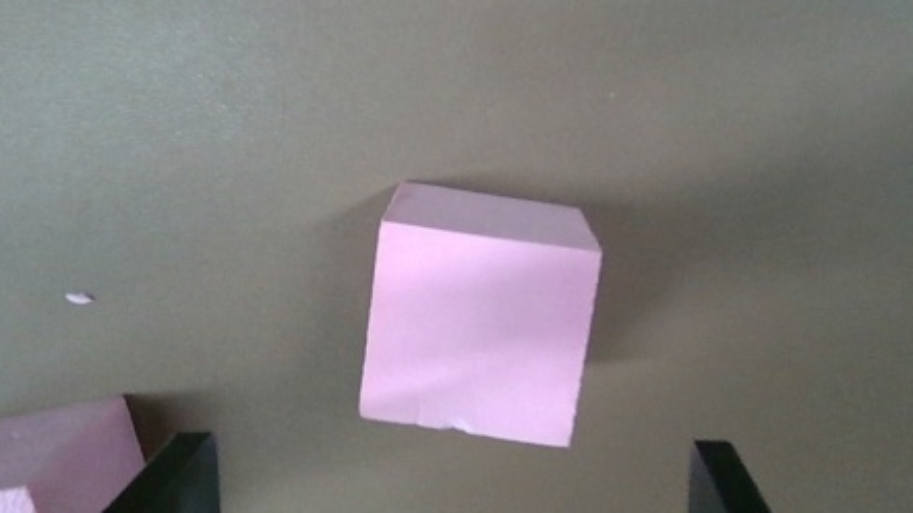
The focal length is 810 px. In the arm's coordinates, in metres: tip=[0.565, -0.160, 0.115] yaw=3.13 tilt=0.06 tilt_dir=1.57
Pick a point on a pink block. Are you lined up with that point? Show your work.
Pink block: at (483, 300)
Where the gripper would land: (468, 362)
Gap right in the image: about 0.005 m
Gap up in the image: about 0.019 m
Image right, in the arm's axes = (cos(yaw), sin(yaw)) = (cos(3.13), sin(3.13)) = (-1.000, 0.012)
Image up, in the arm's axes = (-sin(yaw), cos(yaw)) = (-0.012, -1.000)
Move = gap right * image right + gap up * image up = 0.005 * (-1.000, 0.012) + 0.019 * (-0.012, -1.000) = (-0.005, -0.019) m
Target = tip + move = (0.565, -0.160) + (-0.005, -0.019) = (0.560, -0.179) m
Length of the move = sqrt((-0.005)^2 + (-0.019)^2) = 0.01965 m
Lined up (within 0.02 m)? 0.01965 < 0.02, so yes
